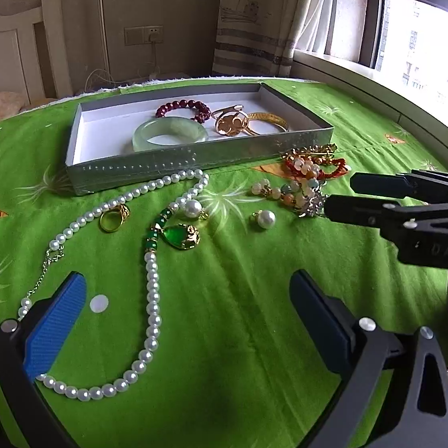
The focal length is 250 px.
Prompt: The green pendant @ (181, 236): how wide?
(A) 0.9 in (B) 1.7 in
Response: A

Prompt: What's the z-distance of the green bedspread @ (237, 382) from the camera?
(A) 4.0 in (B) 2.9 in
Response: A

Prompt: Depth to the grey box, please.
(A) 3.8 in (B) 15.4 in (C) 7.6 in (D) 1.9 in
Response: C

